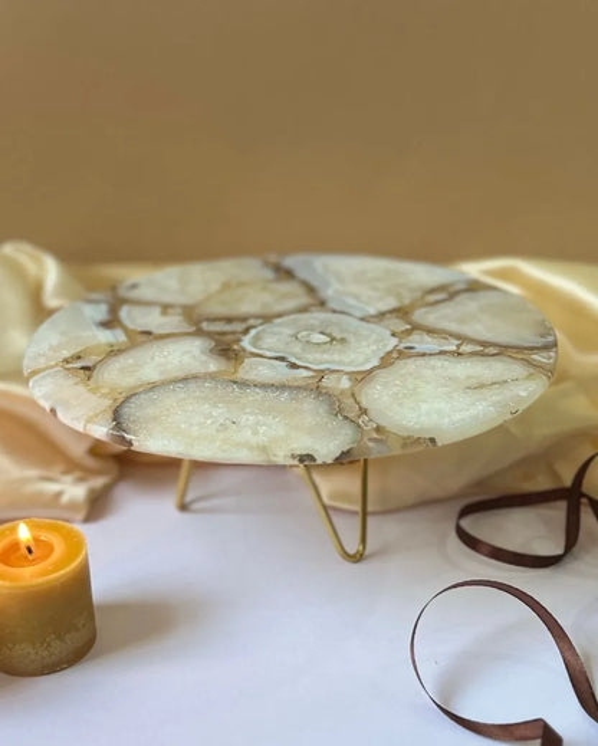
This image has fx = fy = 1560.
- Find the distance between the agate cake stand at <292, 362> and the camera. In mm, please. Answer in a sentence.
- The agate cake stand at <292, 362> is at a depth of 860 mm.
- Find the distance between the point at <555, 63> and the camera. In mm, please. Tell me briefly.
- The point at <555, 63> is at a depth of 1122 mm.
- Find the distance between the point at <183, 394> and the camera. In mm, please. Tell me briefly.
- The point at <183, 394> is at a depth of 827 mm.
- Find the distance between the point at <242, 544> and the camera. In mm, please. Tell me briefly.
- The point at <242, 544> is at a depth of 933 mm.
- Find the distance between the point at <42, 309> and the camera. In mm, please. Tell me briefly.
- The point at <42, 309> is at a depth of 1048 mm.
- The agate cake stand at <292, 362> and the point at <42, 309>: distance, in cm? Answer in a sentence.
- A straight line from the agate cake stand at <292, 362> to the point at <42, 309> would be 25.5 cm long.
